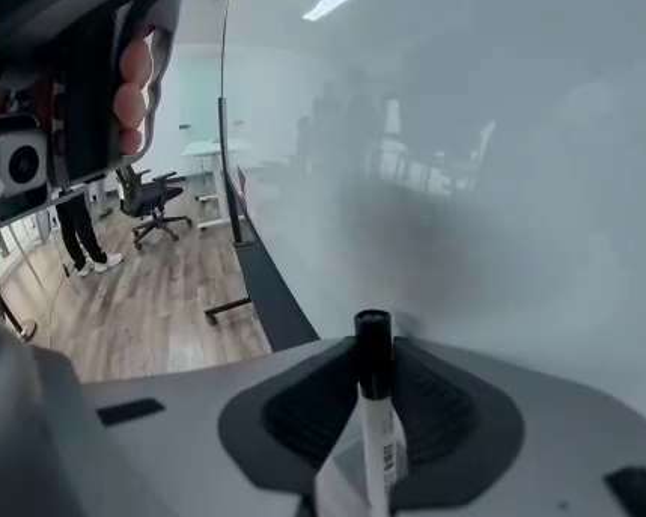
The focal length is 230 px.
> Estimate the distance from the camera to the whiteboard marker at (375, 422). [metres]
0.11 m
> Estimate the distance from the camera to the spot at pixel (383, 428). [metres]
0.11 m
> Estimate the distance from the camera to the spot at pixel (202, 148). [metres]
2.64 m
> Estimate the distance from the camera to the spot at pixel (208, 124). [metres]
3.63 m
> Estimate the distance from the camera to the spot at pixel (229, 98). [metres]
0.63 m
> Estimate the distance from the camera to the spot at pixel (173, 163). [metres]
3.72 m
